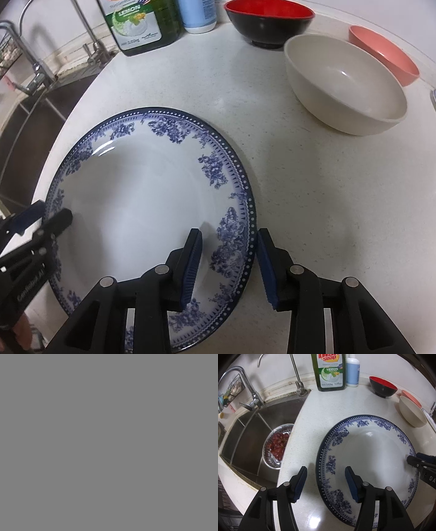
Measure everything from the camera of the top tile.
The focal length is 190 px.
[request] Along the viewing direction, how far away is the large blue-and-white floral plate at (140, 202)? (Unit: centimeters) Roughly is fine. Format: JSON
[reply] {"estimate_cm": 14}
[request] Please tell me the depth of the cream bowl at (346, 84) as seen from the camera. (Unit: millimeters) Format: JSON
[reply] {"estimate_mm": 161}
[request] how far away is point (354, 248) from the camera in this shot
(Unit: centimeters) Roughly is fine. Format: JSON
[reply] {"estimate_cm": 11}
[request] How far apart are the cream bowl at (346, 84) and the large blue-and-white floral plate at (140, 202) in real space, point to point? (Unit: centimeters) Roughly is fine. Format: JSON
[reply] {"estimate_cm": 24}
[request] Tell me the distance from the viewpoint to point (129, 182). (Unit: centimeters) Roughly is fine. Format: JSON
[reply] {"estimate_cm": 15}
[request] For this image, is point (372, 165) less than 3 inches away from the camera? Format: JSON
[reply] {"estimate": false}
